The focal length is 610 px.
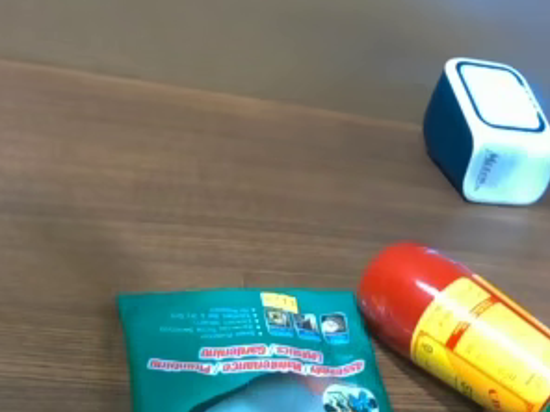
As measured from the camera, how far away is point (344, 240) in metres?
0.45

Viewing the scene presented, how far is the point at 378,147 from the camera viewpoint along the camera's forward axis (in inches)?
23.21

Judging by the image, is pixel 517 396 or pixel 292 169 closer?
pixel 517 396

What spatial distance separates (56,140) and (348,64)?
0.975ft

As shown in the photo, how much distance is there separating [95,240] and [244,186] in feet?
0.45

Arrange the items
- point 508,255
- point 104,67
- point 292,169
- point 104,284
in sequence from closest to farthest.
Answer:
point 104,284, point 508,255, point 292,169, point 104,67

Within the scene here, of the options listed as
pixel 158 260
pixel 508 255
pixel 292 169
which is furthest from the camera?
pixel 292 169

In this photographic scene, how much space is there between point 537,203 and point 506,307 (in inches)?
11.57

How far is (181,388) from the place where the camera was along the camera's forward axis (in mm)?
276

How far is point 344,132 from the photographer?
602 mm

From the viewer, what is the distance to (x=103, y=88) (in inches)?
22.42

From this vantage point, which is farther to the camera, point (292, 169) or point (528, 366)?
point (292, 169)

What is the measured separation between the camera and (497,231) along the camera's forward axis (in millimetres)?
505

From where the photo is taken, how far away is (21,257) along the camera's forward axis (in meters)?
0.35

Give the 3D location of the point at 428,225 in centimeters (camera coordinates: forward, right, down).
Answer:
(48.9, 12.3, 1.6)

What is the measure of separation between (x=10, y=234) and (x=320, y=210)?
225mm

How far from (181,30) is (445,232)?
308mm

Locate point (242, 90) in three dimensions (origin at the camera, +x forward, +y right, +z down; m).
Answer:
(0.621, -0.033, -0.116)

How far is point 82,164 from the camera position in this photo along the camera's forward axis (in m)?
0.46

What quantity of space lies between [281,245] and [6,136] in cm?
23.1

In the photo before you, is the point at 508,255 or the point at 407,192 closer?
the point at 508,255

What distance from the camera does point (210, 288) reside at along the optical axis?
14.48 inches

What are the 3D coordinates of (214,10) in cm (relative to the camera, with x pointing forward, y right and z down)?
(57.6, -5.7, -18.1)
